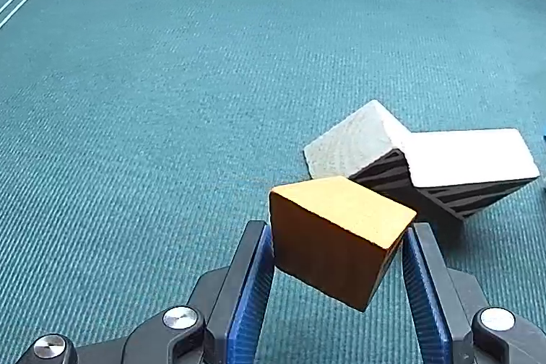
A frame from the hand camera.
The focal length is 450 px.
- Am I right that the small brown block at 336,232 is wider than 5 centimeters? Reply YES or NO.
- NO
- In this picture, how far from the camera is the small brown block at 336,232, in centimetres?
- 9.8 centimeters
